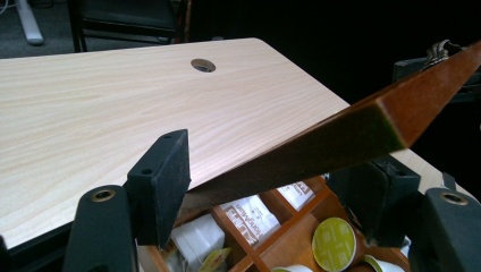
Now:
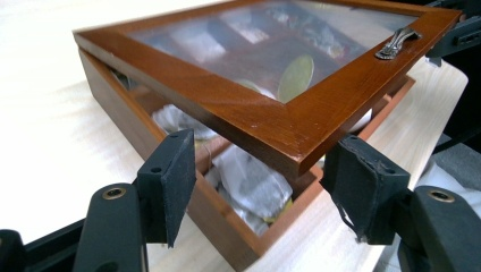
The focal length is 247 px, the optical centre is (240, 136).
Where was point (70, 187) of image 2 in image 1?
out of view
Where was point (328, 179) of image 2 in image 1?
on the gripper
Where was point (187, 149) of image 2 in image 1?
on the gripper
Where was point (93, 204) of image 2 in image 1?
on the gripper
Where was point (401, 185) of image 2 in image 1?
on the gripper
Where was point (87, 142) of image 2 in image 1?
out of view
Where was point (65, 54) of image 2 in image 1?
hidden
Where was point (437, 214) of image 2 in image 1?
on the gripper
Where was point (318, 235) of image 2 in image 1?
out of view
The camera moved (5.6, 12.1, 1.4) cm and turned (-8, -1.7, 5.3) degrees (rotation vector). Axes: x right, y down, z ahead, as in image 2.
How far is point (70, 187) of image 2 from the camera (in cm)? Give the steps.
Same point in image 1: out of view, so can't triangulate
Depth by eye ≈ 16.8 cm
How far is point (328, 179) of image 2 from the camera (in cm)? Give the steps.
Same point in image 1: it moves with the camera, so can't triangulate
Depth by eye ≈ 9.0 cm
